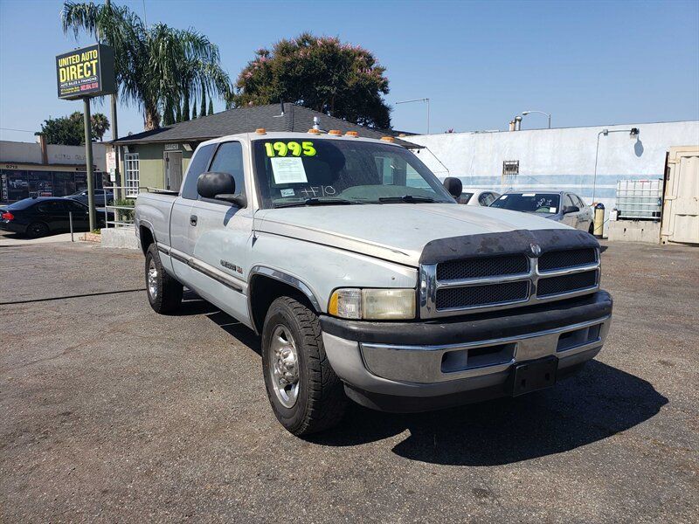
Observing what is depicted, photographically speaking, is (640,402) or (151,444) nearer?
(151,444)

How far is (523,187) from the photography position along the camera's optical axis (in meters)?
22.5

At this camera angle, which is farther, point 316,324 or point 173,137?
point 173,137

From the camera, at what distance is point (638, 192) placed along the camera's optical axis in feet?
65.7

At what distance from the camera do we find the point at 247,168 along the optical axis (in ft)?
13.3

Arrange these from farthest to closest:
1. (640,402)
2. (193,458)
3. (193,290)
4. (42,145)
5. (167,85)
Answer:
(42,145) → (167,85) → (193,290) → (640,402) → (193,458)

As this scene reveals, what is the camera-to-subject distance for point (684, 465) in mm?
3039

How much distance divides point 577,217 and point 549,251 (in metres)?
10.6

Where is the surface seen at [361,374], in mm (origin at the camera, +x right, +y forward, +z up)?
(59, 2684, -564)

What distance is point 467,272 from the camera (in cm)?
274

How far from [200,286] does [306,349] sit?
218 centimetres

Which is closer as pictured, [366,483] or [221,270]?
[366,483]

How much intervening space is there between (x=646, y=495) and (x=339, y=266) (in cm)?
196

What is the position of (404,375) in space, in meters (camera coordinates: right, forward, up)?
(0.27, 2.63, -0.56)

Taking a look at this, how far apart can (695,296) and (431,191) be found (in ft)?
19.5

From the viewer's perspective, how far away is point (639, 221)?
56.0 ft

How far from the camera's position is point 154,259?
20.4 ft

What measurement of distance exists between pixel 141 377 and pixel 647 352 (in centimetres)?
462

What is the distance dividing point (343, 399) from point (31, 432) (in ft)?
6.64

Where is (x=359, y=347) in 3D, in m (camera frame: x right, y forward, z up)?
(0.05, 2.65, -0.42)

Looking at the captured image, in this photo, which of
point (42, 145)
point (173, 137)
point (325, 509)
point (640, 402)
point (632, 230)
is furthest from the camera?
point (42, 145)

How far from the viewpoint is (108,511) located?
8.44 ft

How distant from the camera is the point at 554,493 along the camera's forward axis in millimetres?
2734
